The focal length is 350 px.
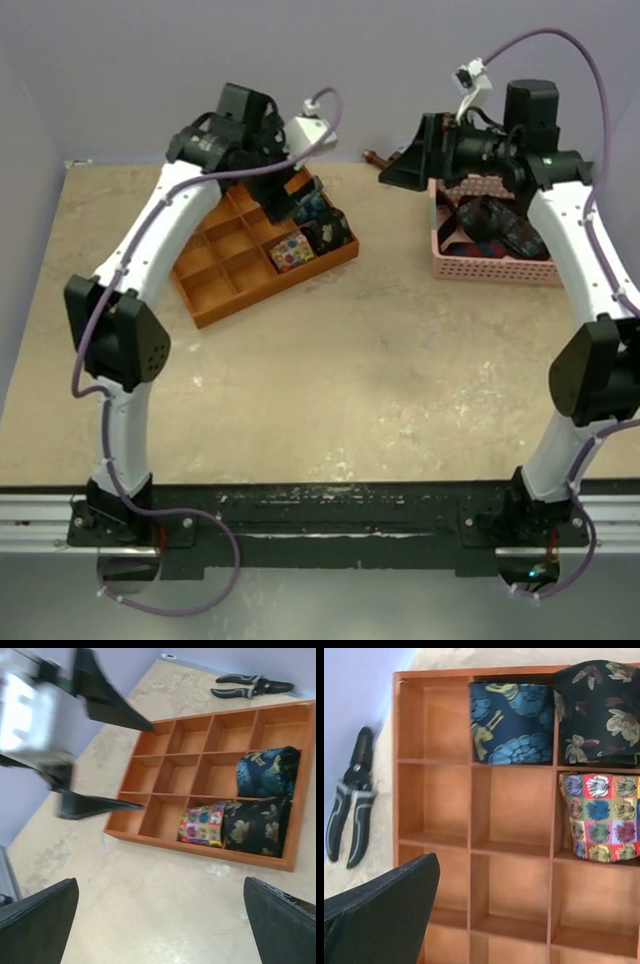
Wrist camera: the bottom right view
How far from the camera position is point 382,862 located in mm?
466

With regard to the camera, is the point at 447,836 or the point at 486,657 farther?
the point at 447,836

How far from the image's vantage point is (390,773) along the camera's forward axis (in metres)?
0.448

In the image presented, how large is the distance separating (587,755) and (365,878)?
342 millimetres

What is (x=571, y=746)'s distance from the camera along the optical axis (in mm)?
271

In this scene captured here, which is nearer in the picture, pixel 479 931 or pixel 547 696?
pixel 547 696

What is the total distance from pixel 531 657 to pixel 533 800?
0.485 ft

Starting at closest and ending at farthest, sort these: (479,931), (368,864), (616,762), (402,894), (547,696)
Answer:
1. (402,894)
2. (616,762)
3. (547,696)
4. (479,931)
5. (368,864)

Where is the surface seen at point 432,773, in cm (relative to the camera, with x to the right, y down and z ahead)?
(-5.3, -3.7, 41.7)

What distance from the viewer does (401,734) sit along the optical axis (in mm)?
387

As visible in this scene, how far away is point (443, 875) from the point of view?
0.420 m

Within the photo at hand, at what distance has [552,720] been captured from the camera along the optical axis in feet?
0.993

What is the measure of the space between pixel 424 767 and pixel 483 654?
0.141 meters

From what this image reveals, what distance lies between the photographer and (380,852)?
1.530 ft

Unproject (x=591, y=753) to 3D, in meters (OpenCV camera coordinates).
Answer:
(0.082, -0.040, 0.254)

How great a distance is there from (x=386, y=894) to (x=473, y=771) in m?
0.249

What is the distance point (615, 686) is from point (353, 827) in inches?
14.08

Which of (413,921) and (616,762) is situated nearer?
(413,921)

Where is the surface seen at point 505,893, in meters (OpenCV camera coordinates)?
(0.027, 0.096, 0.388)

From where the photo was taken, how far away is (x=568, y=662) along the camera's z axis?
0.340 metres

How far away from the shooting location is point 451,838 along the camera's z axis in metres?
0.399

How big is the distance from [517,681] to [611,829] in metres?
0.163

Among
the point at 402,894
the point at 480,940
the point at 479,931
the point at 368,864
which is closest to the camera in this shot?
the point at 402,894
